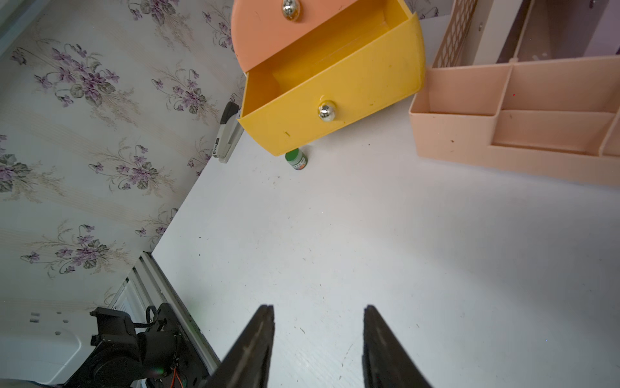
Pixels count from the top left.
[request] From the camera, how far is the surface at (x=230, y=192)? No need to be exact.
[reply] Roughly 52 cm from the viewpoint.
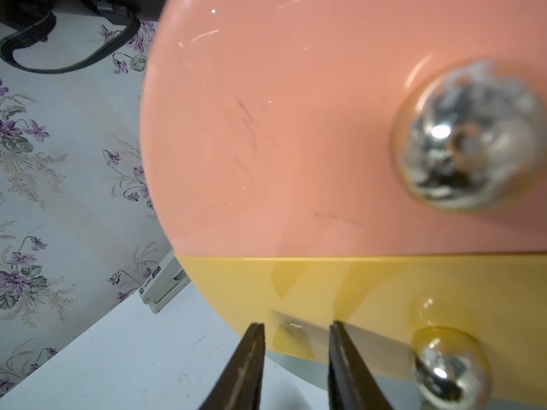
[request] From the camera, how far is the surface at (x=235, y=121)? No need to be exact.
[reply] Roughly 6 cm from the viewpoint.
